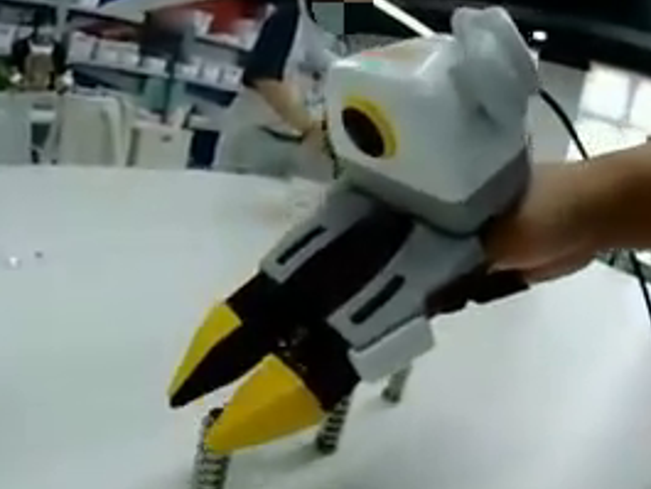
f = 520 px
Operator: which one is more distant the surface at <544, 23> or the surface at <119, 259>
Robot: The surface at <544, 23> is the more distant one.
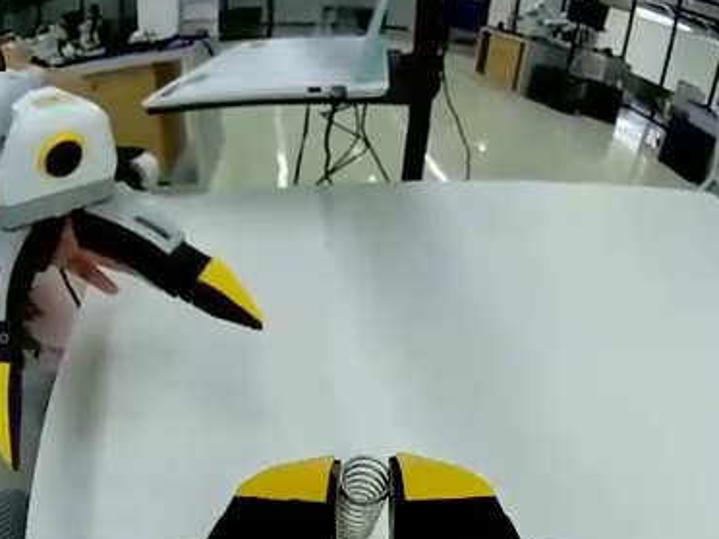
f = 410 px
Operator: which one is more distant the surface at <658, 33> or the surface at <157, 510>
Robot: The surface at <658, 33> is the more distant one.
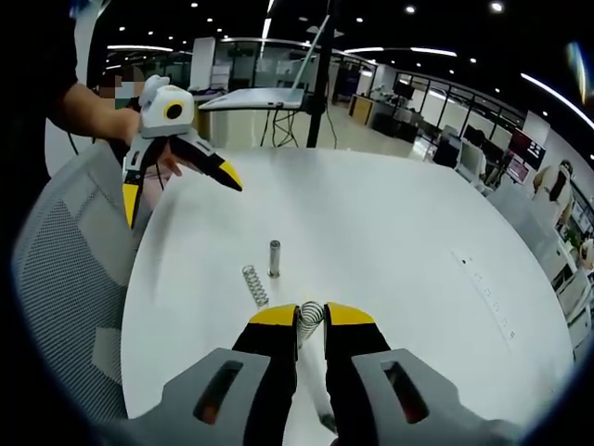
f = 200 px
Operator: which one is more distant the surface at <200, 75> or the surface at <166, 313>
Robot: The surface at <200, 75> is the more distant one.
